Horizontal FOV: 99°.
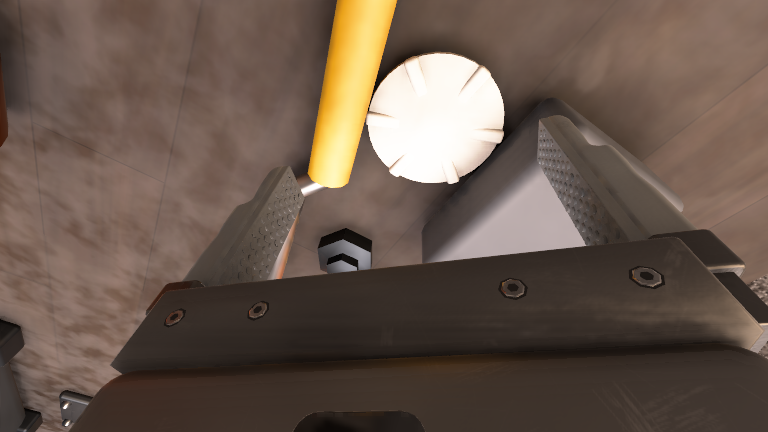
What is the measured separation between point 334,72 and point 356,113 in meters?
0.024

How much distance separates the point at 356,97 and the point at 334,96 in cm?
1.2

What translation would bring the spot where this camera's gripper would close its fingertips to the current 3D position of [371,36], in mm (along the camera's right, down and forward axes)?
(-17, -61, 6)

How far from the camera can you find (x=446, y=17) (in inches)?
6.73

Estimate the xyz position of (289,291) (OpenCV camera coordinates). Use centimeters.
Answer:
(-2.0, 1.6, 7.0)

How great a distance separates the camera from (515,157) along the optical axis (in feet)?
0.605

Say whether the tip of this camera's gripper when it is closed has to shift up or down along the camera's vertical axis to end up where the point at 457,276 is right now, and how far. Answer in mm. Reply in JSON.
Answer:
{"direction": "down", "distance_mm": 36}

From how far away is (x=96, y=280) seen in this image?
340 mm

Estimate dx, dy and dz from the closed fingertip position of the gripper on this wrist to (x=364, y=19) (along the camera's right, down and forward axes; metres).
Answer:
(-0.020, -0.066, 0.000)

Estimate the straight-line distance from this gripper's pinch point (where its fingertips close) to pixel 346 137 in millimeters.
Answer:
55

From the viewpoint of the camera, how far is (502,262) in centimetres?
6.3

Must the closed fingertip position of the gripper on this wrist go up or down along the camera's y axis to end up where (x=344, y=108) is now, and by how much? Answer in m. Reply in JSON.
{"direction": "up", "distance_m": 0.034}

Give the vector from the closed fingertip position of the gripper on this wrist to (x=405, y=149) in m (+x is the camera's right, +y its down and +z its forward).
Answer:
(0.002, -0.017, 0.052)

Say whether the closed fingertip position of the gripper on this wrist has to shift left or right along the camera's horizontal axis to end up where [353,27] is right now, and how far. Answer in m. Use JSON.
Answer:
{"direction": "left", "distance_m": 0.025}

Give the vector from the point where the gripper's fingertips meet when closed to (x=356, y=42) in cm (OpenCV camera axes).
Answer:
(-2.4, -5.9, 0.6)

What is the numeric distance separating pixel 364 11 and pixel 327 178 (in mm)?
94

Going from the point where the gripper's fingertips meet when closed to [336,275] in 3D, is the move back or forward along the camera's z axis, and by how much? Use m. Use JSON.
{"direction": "back", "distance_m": 0.080}

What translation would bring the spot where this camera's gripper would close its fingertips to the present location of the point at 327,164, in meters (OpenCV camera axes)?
(-0.046, -0.007, 0.050)

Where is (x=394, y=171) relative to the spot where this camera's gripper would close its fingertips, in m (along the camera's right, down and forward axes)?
(-0.004, -0.004, 0.062)

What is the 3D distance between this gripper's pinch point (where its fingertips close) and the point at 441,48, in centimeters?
7.7
